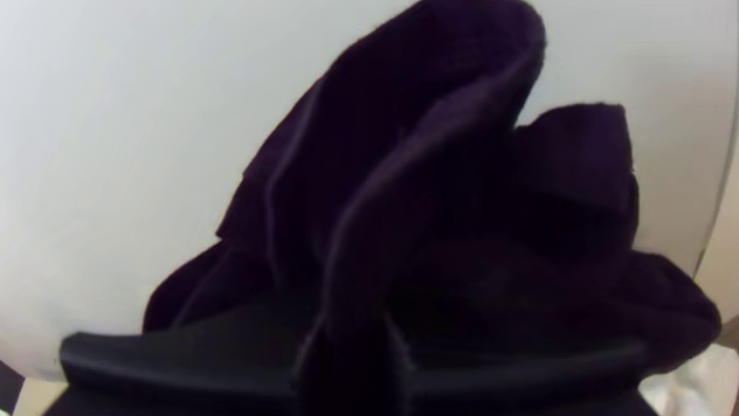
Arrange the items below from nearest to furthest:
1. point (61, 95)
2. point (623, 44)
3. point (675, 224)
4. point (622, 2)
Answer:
point (622, 2)
point (623, 44)
point (61, 95)
point (675, 224)

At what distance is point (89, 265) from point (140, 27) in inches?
17.03

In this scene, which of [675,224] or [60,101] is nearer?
[60,101]

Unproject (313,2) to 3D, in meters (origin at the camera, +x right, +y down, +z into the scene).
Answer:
(-0.043, -0.162, 0.287)

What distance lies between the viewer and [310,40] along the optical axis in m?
0.309

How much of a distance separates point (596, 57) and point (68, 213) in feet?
2.205

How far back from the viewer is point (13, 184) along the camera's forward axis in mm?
419

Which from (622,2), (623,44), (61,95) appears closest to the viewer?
(622,2)

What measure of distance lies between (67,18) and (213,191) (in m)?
0.250

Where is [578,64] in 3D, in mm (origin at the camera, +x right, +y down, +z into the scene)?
(195, -128, 319)

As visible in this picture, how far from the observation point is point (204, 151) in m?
0.385

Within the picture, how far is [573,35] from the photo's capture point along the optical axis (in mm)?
300

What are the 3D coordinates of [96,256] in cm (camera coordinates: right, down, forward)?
(-42.0, 8.3, 51.5)

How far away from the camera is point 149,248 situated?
1.620 feet

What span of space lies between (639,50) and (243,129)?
0.397 metres

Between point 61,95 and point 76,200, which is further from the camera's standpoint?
point 76,200

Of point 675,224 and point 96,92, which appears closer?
point 96,92

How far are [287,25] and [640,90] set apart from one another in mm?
350

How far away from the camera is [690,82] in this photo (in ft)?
1.046

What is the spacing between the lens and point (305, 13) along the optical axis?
293mm

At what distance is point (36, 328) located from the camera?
2.400 ft

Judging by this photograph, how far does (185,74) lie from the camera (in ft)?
1.068

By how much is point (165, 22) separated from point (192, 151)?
0.140 m
